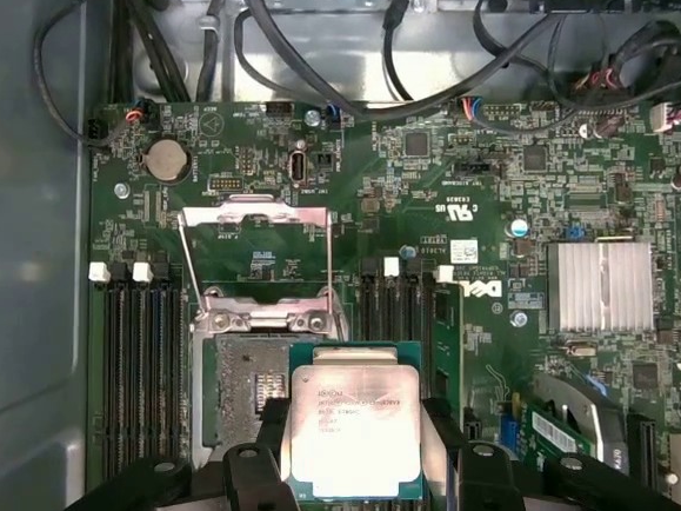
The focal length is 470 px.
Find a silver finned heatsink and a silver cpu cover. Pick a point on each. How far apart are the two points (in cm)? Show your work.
Silver finned heatsink: at (598, 284), depth ≈ 21.5 cm
Silver cpu cover: at (251, 208), depth ≈ 22.8 cm
Gap across the image ≈ 16.7 cm
Depth gap = 22.8 - 21.5 = 1.3 cm
Total distance = √(gap across the image² + depth gap²) = √(16.7² + 1.3²) = 16.8 cm
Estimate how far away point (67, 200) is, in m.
0.216
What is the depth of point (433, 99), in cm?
22.1
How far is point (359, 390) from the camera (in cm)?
15.7
